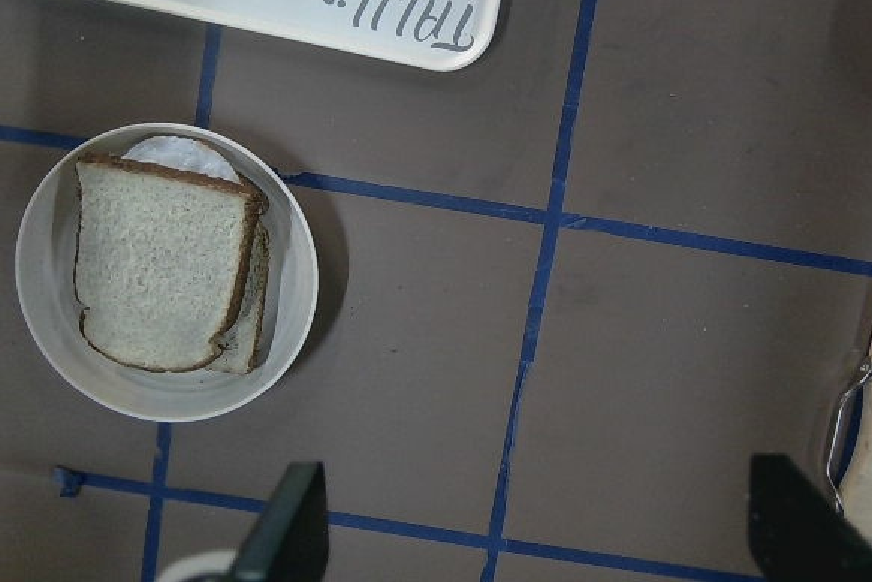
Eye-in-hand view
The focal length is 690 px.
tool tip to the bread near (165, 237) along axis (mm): 279
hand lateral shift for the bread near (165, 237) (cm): left by 21
